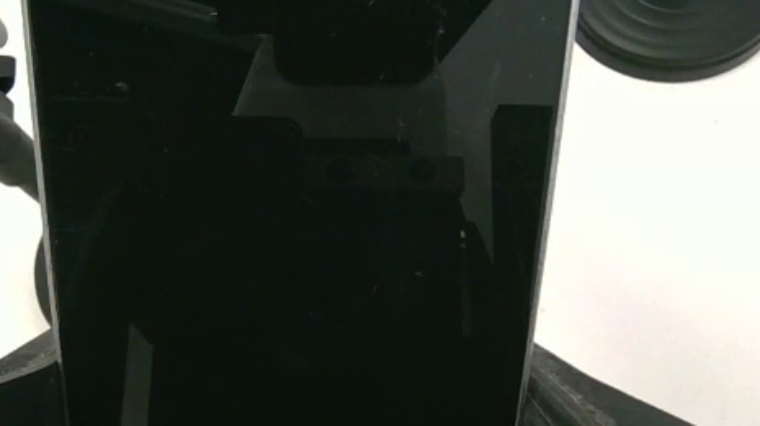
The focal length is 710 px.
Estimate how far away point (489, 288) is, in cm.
9.7
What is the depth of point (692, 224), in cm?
34.4
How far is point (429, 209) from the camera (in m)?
0.094
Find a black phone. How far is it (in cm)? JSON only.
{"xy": [296, 8], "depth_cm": 8.6}
